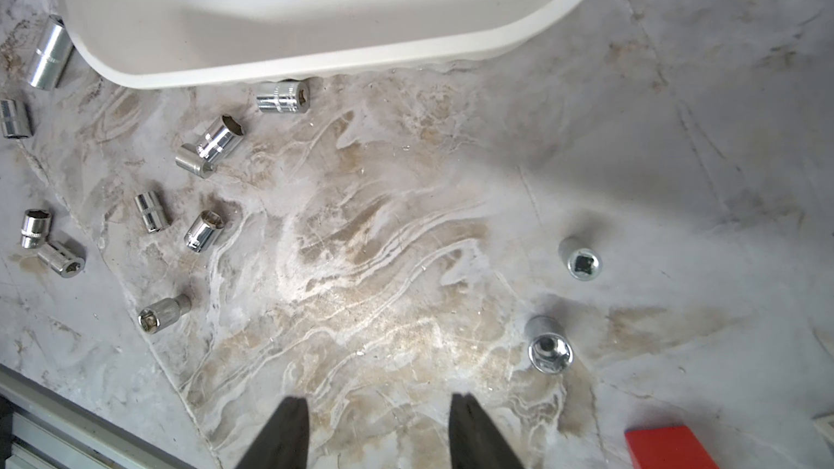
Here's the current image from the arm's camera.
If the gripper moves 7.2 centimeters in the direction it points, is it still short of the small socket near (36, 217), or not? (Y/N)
Y.

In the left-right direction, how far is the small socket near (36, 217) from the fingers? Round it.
26 centimeters left.

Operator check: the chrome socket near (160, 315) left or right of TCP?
Left.

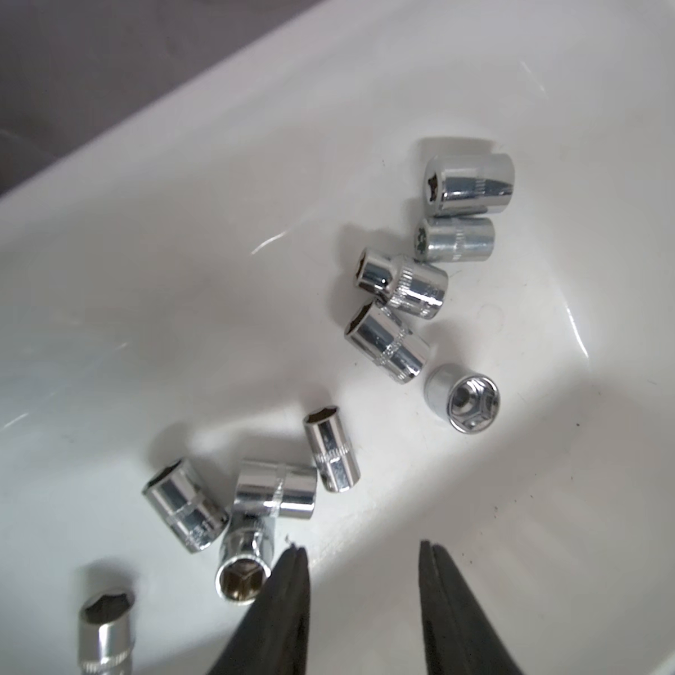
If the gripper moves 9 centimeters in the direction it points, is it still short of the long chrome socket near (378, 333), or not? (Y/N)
N.

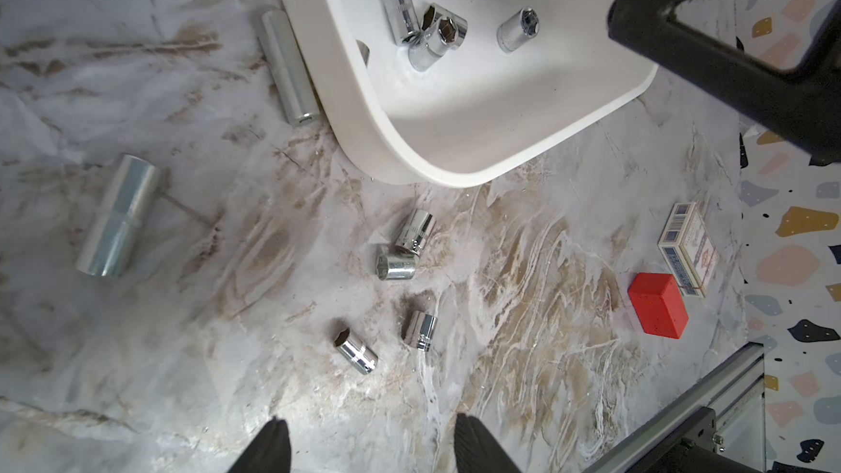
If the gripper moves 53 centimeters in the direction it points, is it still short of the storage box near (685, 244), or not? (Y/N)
N.

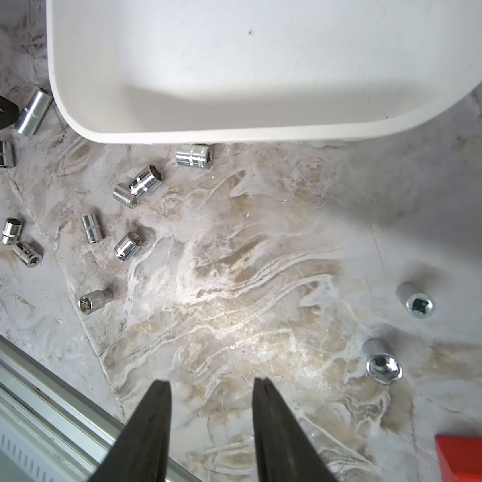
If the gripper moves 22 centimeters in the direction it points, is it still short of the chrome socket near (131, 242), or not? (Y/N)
N.

